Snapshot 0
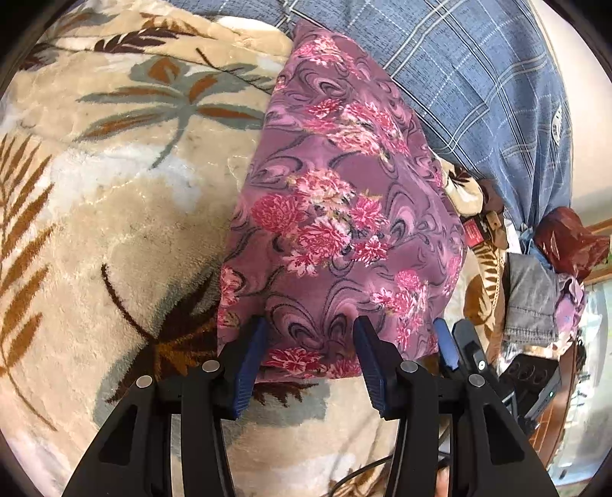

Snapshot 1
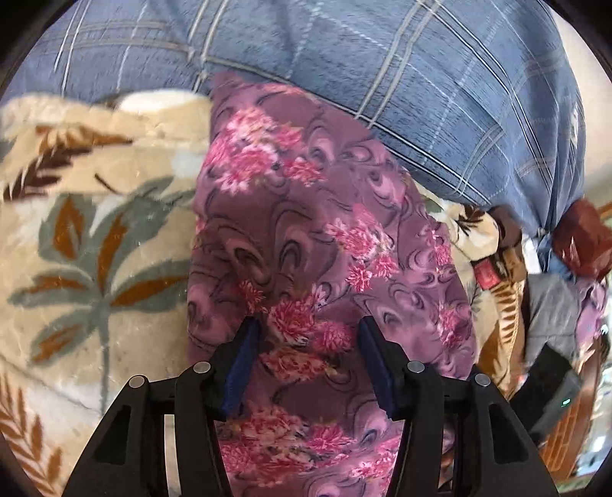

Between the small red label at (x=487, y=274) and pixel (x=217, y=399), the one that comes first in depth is pixel (x=217, y=399).
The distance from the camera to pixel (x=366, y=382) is 0.100 metres.
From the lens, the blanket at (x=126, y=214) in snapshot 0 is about 0.101 metres away.
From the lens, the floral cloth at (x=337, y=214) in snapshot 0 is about 0.117 metres away.
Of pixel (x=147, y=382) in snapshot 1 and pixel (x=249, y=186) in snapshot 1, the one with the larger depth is pixel (x=249, y=186) in snapshot 1.
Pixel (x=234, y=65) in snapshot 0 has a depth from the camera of 0.165 metres.
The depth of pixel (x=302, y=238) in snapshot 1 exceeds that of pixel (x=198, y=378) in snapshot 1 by 0.044 metres.
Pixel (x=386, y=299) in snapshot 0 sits 0.126 metres from the camera.
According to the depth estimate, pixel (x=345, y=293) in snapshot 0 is 0.115 metres from the camera.
